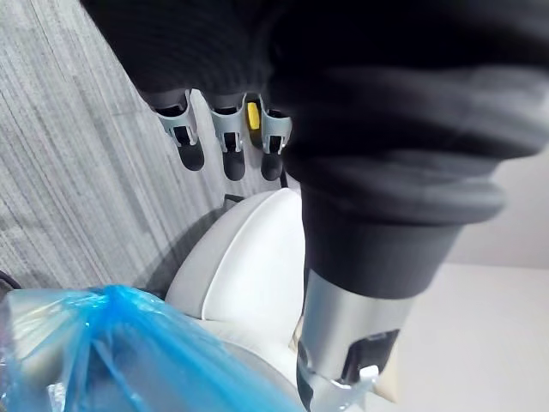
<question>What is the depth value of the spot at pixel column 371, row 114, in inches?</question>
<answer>2.0 inches</answer>
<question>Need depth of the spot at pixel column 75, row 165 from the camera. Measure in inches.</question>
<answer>23.9 inches</answer>
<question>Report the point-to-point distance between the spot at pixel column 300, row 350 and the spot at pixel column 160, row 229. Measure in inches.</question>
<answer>33.0 inches</answer>
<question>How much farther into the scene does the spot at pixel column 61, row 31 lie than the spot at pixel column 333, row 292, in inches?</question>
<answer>19.3 inches</answer>
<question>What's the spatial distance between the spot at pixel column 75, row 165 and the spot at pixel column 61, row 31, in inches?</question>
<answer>11.5 inches</answer>
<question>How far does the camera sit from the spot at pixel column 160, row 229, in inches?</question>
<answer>32.7 inches</answer>
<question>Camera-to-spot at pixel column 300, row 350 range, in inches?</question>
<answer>3.6 inches</answer>
